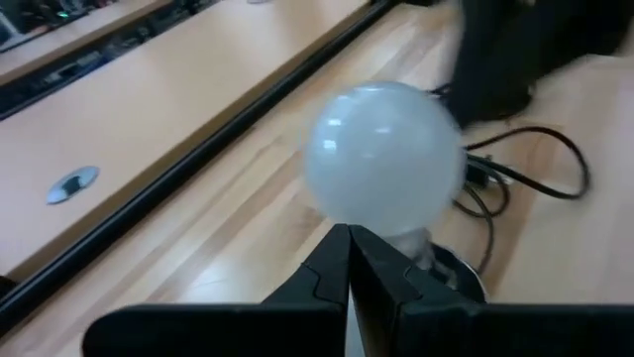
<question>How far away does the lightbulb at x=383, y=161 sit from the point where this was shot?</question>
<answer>10.7 centimetres</answer>
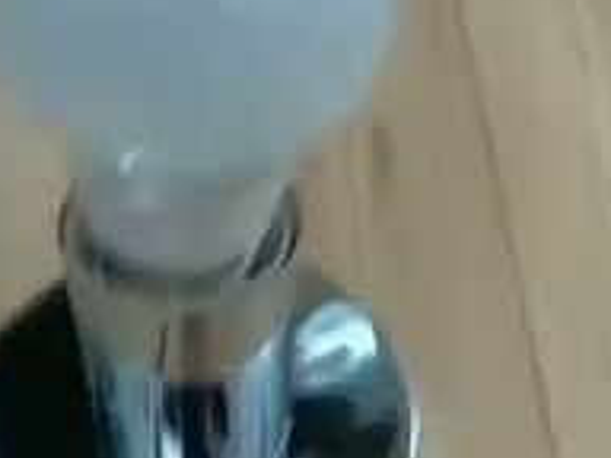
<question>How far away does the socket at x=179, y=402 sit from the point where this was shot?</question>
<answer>20.0 centimetres</answer>
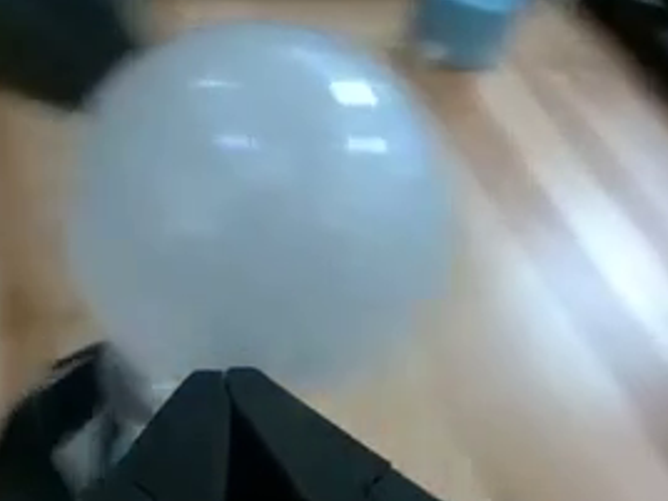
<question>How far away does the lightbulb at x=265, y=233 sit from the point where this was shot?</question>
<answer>12.3 centimetres</answer>
